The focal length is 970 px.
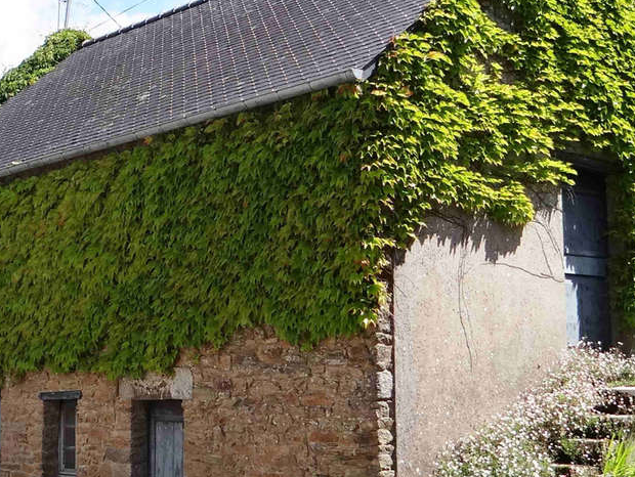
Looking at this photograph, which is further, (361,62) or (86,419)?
(86,419)

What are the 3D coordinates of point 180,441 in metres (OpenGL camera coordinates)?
(-1.42, -2.11, -10.02)

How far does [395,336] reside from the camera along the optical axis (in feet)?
27.4

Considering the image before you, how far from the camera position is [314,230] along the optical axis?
853cm

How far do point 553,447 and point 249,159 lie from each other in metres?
3.85

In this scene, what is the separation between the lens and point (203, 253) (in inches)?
373

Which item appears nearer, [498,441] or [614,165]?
[498,441]

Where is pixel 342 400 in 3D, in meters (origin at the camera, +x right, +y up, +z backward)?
(0.21, -1.38, -8.31)

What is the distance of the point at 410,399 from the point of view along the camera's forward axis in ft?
27.6

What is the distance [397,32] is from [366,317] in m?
2.62

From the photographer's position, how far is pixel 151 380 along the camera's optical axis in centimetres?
994

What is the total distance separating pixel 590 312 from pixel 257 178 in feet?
14.4

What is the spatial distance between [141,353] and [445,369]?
10.3ft

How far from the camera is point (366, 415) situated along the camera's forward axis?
814cm

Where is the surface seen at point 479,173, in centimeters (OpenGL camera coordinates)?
(153, 62, -932)

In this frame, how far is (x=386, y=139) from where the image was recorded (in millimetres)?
8307

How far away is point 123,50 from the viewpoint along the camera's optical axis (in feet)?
51.0

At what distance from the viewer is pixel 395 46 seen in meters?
8.59

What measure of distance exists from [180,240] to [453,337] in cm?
285

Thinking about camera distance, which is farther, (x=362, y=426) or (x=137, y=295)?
(x=137, y=295)

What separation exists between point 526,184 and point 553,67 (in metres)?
1.31
